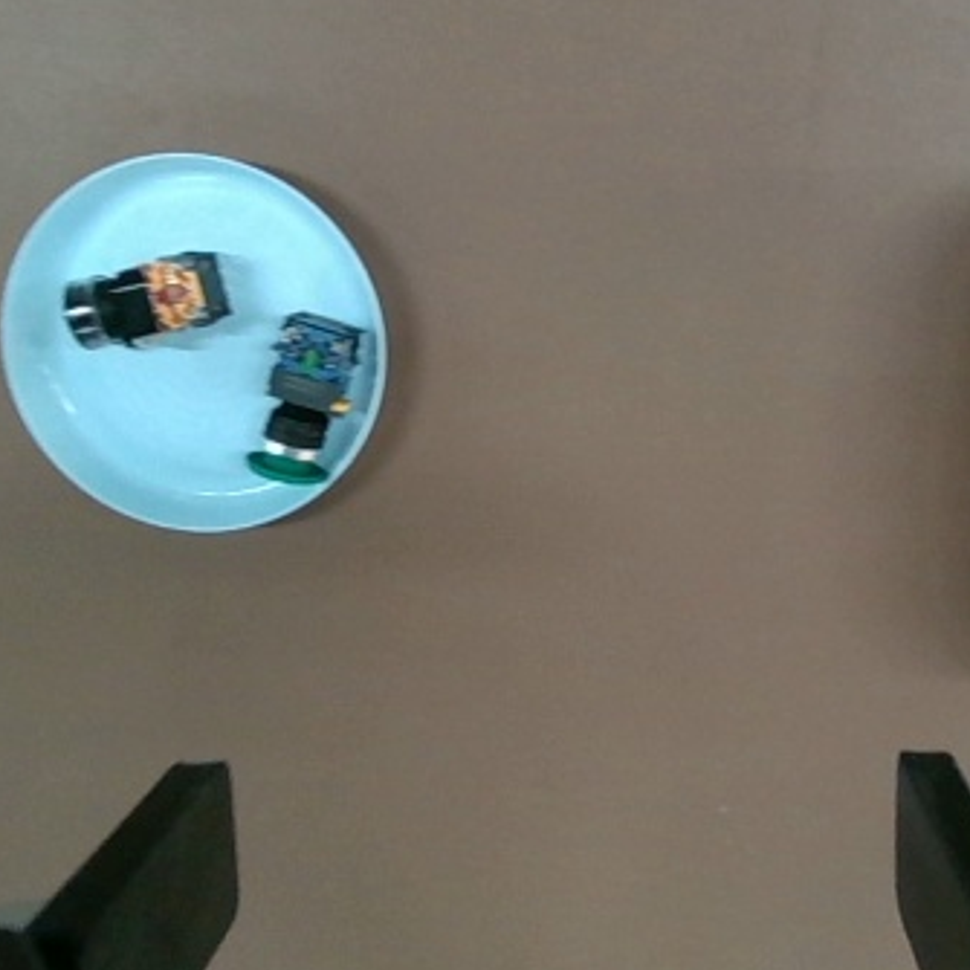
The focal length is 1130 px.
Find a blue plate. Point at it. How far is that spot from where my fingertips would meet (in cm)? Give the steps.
Where the fingertips would meet: pixel (573, 778), depth ≈ 16.4 cm
Blue plate: pixel (154, 427), depth ≈ 56.0 cm
Ahead = object depth − fingertip depth = 56.0 − 16.4 = 39.6 cm
Right of the fingertips ≈ -23.5 cm
Down from the fingertips ≈ -2.6 cm
Total distance = √(ahead² + right² + down²) = √(39.6² + (-23.5)² + (-2.6)²) = 46.1 cm
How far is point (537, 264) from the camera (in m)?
0.55
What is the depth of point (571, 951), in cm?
61.1
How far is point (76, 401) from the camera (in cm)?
55.7
